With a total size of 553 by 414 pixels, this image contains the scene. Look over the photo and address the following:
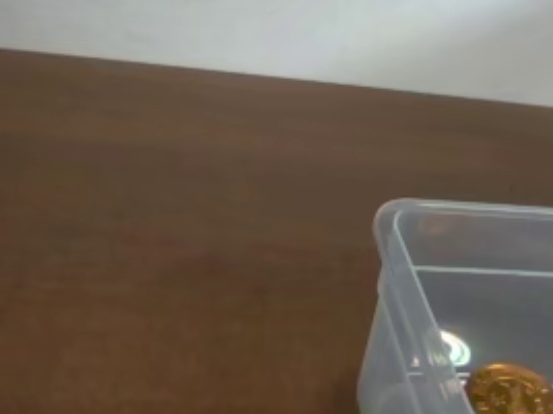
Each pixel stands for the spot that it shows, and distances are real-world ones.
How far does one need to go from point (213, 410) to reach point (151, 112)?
0.29 meters

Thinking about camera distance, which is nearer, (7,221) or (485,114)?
(7,221)

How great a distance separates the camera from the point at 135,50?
1.974ft

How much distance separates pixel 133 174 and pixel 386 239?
23.4cm

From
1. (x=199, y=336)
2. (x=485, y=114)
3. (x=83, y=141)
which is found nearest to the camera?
(x=199, y=336)

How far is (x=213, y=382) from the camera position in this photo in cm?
31.4

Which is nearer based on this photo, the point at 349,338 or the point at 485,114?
the point at 349,338

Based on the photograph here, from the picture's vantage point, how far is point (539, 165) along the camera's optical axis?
55.4 cm

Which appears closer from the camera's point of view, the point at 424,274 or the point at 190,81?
the point at 424,274

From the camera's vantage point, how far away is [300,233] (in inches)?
16.67

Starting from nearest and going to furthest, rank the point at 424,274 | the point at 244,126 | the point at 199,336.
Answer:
the point at 424,274 → the point at 199,336 → the point at 244,126

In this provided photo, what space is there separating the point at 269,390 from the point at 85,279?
0.12 metres

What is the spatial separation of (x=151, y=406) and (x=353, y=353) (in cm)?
10.5

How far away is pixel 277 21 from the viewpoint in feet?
1.96

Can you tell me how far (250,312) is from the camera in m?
0.36

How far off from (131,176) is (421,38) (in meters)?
0.32

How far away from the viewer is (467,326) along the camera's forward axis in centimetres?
31.5

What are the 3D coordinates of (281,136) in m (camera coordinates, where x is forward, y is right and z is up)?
(0.526, 0.004, 0.056)

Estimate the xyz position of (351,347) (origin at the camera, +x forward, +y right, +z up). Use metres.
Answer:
(0.347, 0.038, -0.071)

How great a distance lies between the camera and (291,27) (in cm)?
60.2

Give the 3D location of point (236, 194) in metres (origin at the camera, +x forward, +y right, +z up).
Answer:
(0.448, -0.027, 0.009)

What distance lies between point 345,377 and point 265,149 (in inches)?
8.69

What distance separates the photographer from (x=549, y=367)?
33.7 cm
